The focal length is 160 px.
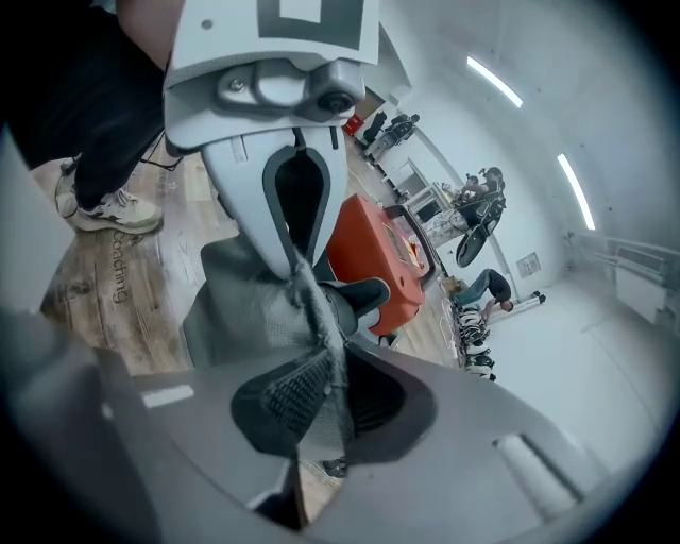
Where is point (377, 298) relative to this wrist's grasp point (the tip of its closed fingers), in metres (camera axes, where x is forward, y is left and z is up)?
(0.030, -0.039, 0.026)

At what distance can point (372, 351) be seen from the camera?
95 millimetres

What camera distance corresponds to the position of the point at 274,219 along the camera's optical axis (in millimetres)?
88

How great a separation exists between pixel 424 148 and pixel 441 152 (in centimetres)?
40.5

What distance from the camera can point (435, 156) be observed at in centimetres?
291.4

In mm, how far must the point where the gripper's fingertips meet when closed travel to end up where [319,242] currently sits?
76

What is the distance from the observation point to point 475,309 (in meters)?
2.726

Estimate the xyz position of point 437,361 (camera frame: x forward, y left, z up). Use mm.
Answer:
(1282, -929, -916)

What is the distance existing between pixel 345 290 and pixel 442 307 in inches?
106.25

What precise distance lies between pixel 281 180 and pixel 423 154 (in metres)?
4.330

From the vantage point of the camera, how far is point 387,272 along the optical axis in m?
0.163

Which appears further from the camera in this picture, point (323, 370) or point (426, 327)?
point (426, 327)

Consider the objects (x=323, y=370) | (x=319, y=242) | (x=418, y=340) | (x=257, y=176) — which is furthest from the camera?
(x=418, y=340)

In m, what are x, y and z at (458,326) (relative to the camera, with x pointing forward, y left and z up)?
(2.556, -2.238, -1.138)

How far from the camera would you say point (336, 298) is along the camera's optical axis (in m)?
0.146

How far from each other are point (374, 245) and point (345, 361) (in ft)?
0.382

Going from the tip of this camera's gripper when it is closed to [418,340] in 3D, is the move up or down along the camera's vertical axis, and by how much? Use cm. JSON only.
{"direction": "down", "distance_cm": 55.0}

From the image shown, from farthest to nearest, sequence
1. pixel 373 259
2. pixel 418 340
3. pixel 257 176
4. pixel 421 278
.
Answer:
1. pixel 418 340
2. pixel 421 278
3. pixel 373 259
4. pixel 257 176

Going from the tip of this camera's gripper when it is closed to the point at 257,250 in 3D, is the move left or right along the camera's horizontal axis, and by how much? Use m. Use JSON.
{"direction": "left", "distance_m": 0.044}

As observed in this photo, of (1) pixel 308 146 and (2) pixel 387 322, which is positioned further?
(2) pixel 387 322

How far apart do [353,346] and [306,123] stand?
0.465 ft

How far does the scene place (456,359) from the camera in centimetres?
176.1

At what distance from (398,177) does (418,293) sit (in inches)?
160.08

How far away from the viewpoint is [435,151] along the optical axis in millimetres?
2873

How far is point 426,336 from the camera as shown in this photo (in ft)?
4.404

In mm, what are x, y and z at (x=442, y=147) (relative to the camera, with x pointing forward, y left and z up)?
(2759, -2294, 2720)

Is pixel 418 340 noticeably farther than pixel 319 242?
Yes
